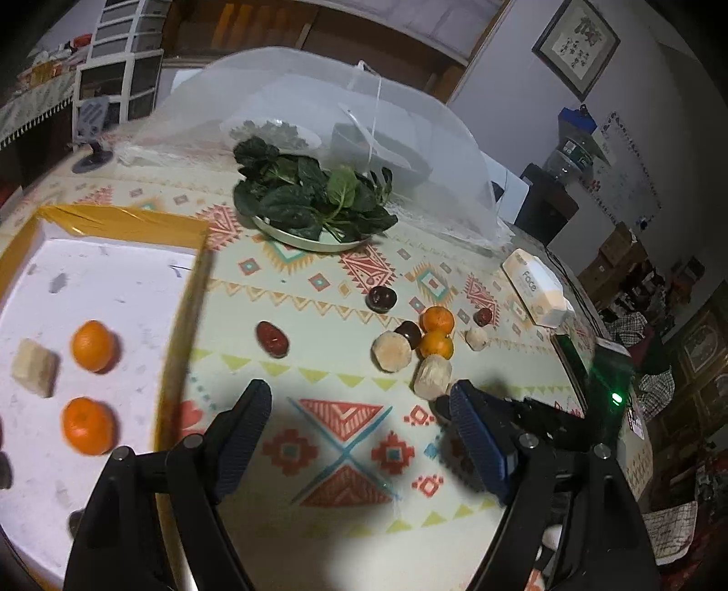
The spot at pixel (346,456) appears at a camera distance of 17.6 centimetres.
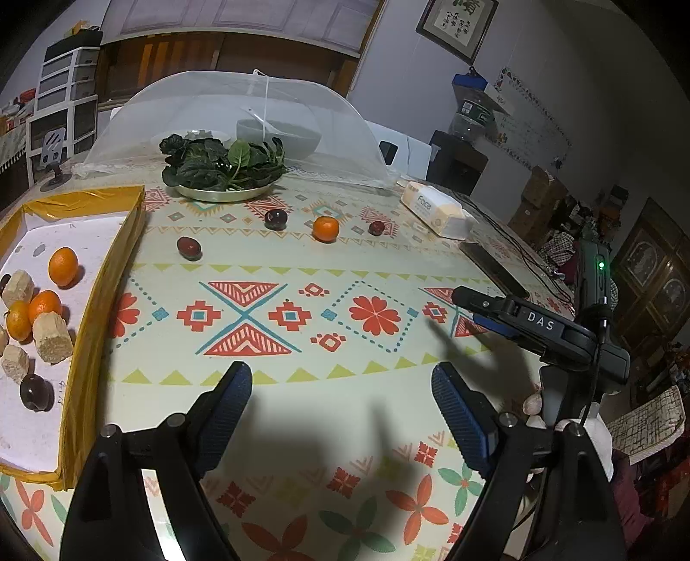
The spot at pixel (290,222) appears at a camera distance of 33.8 centimetres.
